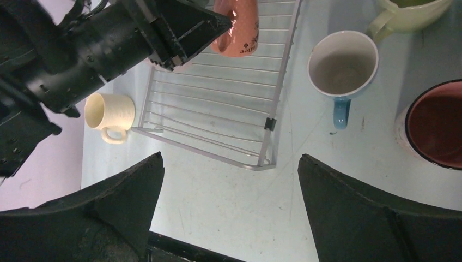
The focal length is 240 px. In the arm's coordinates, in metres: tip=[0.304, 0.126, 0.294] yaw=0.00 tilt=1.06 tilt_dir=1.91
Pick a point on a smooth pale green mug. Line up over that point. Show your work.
Smooth pale green mug: at (398, 19)
Spot straight below the gripper: (318, 152)
Gap right in the picture ≈ 0.115 m
Gap up in the picture ≈ 0.169 m
Picture right, in the arm's axes = (cos(yaw), sin(yaw)) = (cos(0.00), sin(0.00)) = (1.000, 0.000)
Picture up, in the arm's axes = (-sin(yaw), cos(yaw)) = (0.000, 1.000)
Move = gap right × picture right + gap up × picture up = 0.115 × (1.000, 0.000) + 0.169 × (0.000, 1.000) = (0.115, 0.169) m
Target = tip + move = (0.304, 0.126) + (0.115, 0.169) = (0.419, 0.295) m
Length of the move = √(0.115² + 0.169²) = 0.204 m
Lined up to begin with (within 0.02 m)? 0.204 ≥ 0.02, so no
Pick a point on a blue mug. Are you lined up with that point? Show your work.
Blue mug: at (344, 57)
Spot straight below the gripper: (318, 152)
Gap right in the picture ≈ 0.049 m
Gap up in the picture ≈ 0.140 m
Picture right, in the arm's axes = (cos(yaw), sin(yaw)) = (cos(0.00), sin(0.00)) = (1.000, 0.000)
Picture up, in the arm's axes = (-sin(yaw), cos(yaw)) = (0.000, 1.000)
Move = gap right × picture right + gap up × picture up = 0.049 × (1.000, 0.000) + 0.140 × (0.000, 1.000) = (0.049, 0.140) m
Target = tip + move = (0.304, 0.126) + (0.049, 0.140) = (0.353, 0.266) m
Length of the move = √(0.049² + 0.140²) = 0.148 m
Lined up (within 0.02 m)? 0.148 ≥ 0.02, so no
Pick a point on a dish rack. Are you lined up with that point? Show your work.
Dish rack: at (212, 100)
Spot straight below the gripper: (318, 152)
Gap right in the picture ≈ -0.214 m
Gap up in the picture ≈ 0.110 m
Picture right, in the arm's axes = (cos(yaw), sin(yaw)) = (cos(0.00), sin(0.00)) = (1.000, 0.000)
Picture up, in the arm's axes = (-sin(yaw), cos(yaw)) = (0.000, 1.000)
Move = gap right × picture right + gap up × picture up = -0.214 × (1.000, 0.000) + 0.110 × (0.000, 1.000) = (-0.214, 0.110) m
Target = tip + move = (0.304, 0.126) + (-0.214, 0.110) = (0.090, 0.236) m
Length of the move = √((-0.214)² + 0.110²) = 0.241 m
Lined up (within 0.02 m)? 0.241 ≥ 0.02, so no
